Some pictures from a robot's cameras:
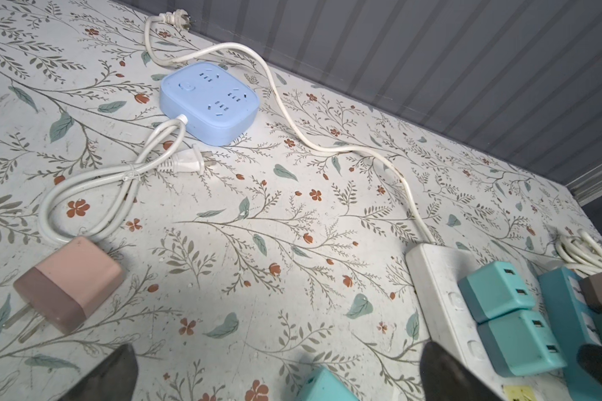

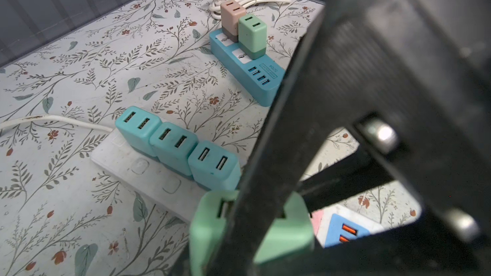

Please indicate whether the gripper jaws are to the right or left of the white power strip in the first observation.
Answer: Left
